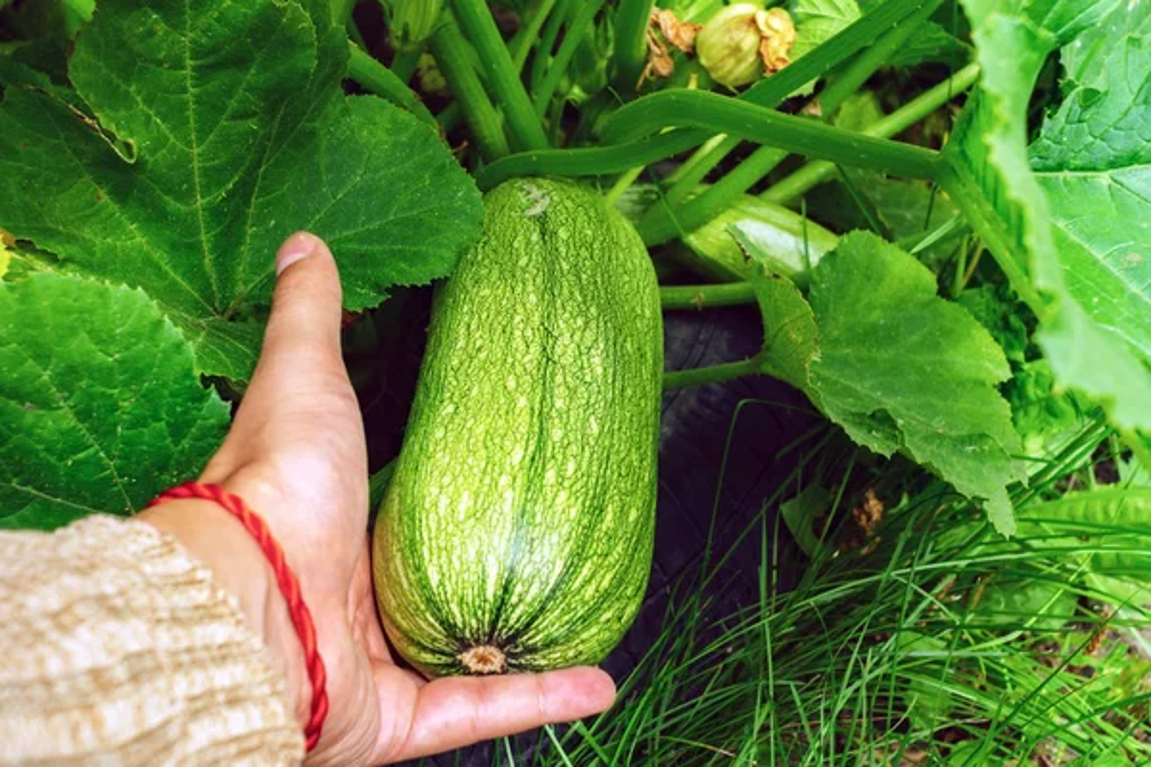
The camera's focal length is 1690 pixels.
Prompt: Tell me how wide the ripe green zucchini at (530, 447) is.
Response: 0.076 meters

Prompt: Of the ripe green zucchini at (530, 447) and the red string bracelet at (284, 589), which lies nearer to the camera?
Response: The red string bracelet

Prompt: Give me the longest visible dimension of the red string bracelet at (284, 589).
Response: 0.067 meters

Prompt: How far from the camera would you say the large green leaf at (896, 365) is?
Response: 0.541 meters

